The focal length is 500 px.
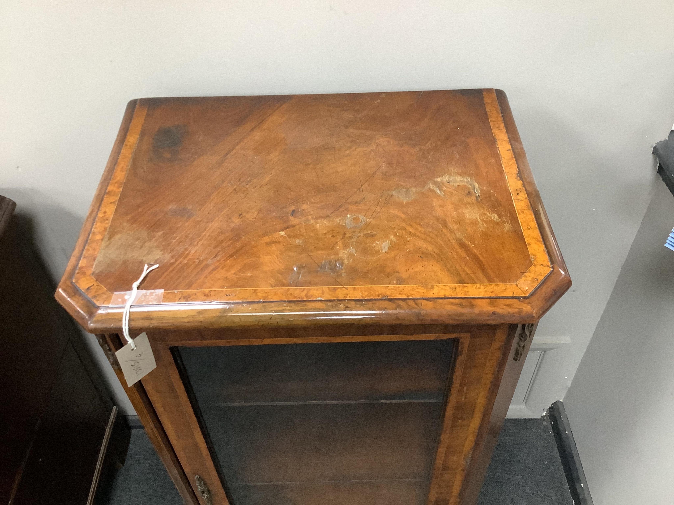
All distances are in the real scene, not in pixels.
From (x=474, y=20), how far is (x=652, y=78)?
11.8 inches

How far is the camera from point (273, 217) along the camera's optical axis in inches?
23.6

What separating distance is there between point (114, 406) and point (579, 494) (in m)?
1.15

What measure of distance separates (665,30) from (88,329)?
2.86 ft

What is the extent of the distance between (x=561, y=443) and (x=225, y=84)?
1.16m

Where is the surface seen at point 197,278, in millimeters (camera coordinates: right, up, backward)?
(-149, -28, -535)

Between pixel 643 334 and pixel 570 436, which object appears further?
pixel 570 436

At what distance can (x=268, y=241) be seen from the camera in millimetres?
571

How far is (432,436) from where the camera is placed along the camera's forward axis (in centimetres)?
74

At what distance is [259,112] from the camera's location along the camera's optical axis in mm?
756

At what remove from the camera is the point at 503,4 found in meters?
0.73

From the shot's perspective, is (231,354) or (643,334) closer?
(231,354)

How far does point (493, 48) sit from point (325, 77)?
0.26 m

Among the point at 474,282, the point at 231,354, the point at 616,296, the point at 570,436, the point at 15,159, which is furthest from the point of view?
the point at 570,436

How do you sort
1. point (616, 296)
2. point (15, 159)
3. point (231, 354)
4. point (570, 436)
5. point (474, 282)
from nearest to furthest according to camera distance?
point (474, 282) → point (231, 354) → point (15, 159) → point (616, 296) → point (570, 436)

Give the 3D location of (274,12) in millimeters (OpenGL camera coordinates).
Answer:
(-92, 354, -736)

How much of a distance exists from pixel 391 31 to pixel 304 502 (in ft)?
2.68

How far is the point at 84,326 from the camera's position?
0.51 metres

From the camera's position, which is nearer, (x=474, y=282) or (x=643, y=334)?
(x=474, y=282)

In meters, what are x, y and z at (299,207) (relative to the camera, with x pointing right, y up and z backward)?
(-0.05, 0.05, -0.61)

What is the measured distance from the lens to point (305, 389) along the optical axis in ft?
2.30

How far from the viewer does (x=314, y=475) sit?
86 cm

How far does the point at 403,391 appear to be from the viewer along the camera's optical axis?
70 centimetres
